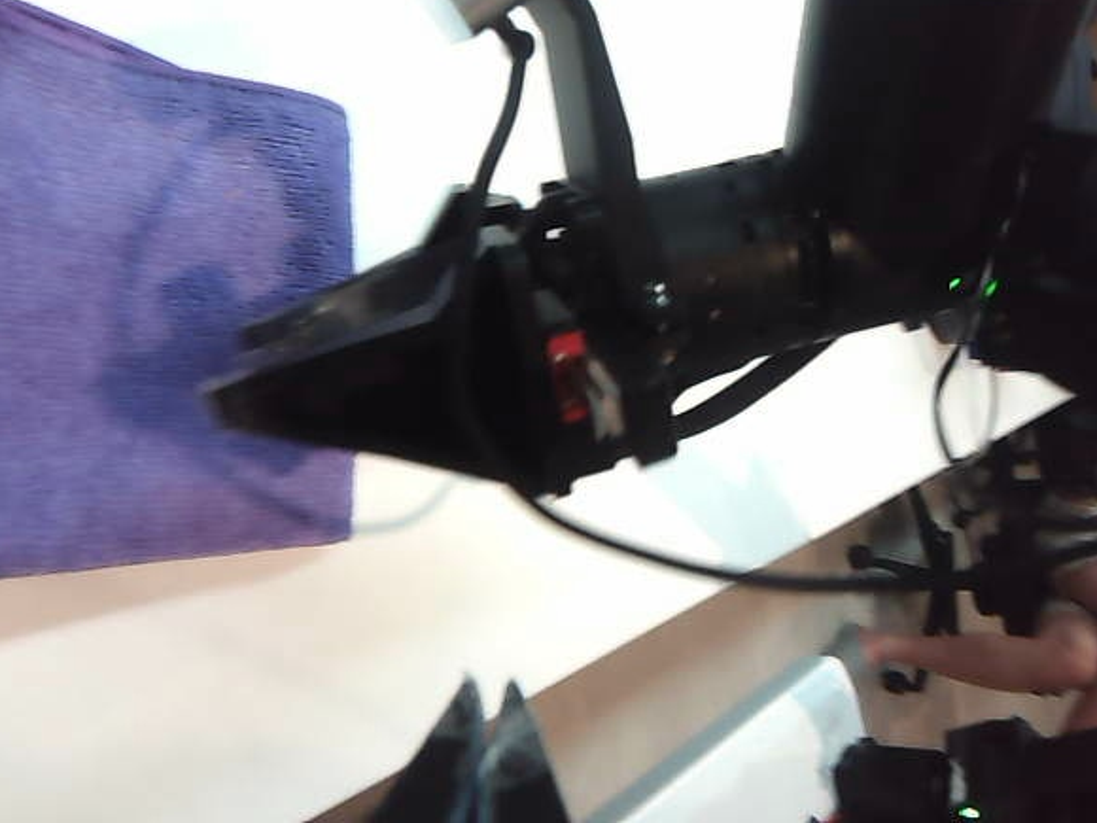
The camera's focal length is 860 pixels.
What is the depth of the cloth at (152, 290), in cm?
26.1
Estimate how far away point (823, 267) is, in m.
0.226
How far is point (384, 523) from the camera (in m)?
0.322
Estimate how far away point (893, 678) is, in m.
2.564
